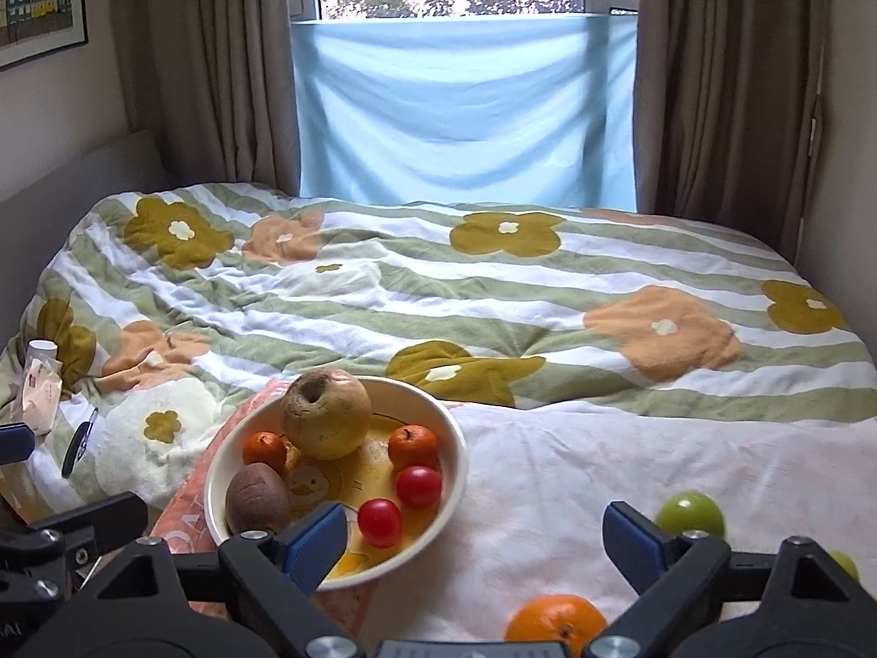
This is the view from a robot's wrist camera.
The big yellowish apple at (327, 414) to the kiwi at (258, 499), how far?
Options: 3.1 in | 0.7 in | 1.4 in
3.1 in
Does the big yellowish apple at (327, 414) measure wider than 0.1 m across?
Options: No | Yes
No
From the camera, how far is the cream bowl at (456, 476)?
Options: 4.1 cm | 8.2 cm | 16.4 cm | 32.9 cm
32.9 cm
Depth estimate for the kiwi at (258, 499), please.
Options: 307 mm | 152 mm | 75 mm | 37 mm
307 mm
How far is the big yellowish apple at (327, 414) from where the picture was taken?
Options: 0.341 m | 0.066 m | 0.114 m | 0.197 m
0.341 m
